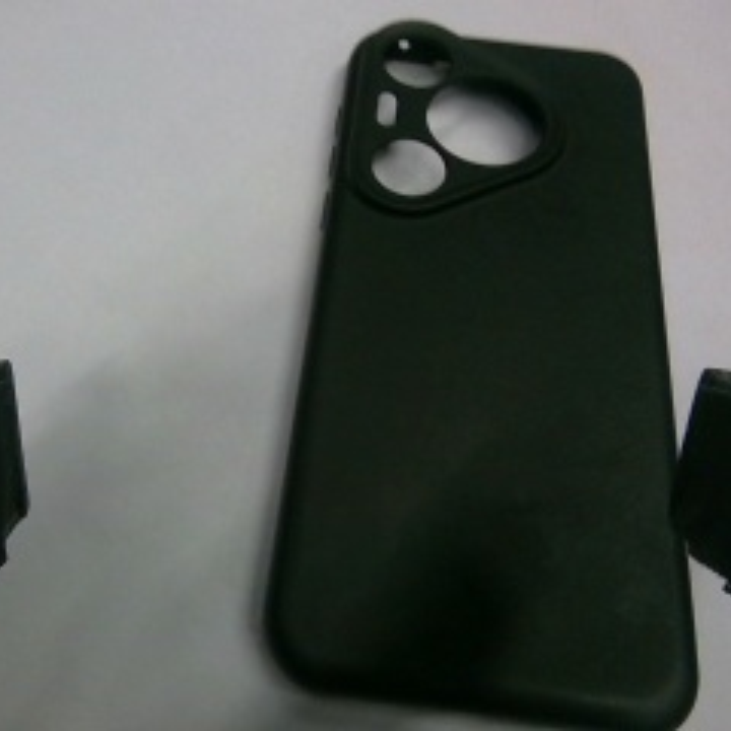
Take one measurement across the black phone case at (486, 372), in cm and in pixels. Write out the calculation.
True size ≈ 7.6 cm
Opposite edges: (309, 351), (669, 395)
Size in the image = sqrt((669 - 309)^2 + (395 - 351)^2) = 363 px
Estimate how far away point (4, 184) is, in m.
0.172
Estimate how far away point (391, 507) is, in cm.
12.8
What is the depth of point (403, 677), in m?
0.116
